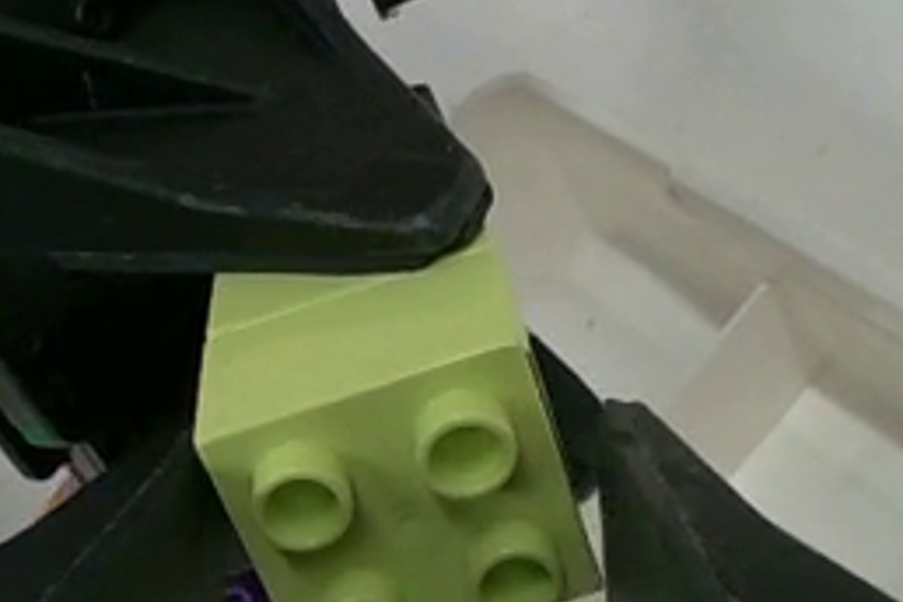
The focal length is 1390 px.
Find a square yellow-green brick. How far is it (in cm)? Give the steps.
Location: (379, 456)
Edges: (222, 494), (540, 399)
Span in the image = sqrt((540 - 222)^2 + (494 - 399)^2) = 332 px
Physical span ≈ 3.2 cm
Depth = focal length * physical span / span in the image = 1390 * 3.2 / 332 = 13.4 cm
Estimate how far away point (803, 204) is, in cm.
35.4
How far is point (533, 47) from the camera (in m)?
0.444
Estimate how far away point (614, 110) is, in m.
0.409
